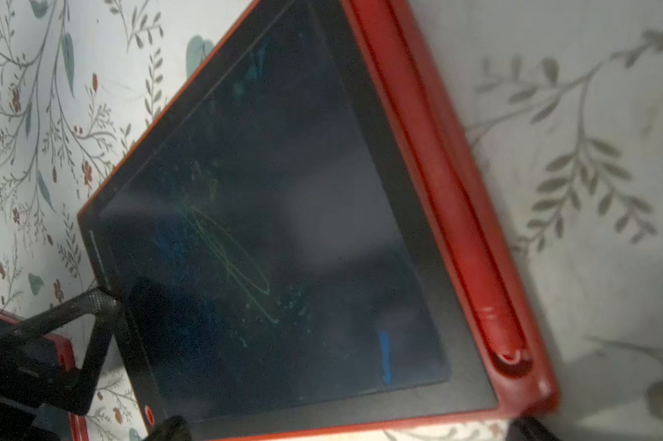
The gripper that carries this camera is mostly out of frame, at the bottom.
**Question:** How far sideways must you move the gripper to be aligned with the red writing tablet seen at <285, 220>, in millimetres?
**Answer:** left 26

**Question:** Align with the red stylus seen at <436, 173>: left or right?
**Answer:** right

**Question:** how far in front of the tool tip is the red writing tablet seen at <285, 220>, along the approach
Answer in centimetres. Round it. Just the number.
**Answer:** 5

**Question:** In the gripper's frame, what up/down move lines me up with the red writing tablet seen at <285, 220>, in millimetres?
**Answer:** up 41

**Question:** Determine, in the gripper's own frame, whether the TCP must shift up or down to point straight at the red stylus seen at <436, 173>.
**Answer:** up

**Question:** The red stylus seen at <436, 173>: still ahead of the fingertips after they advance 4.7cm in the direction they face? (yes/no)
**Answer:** no

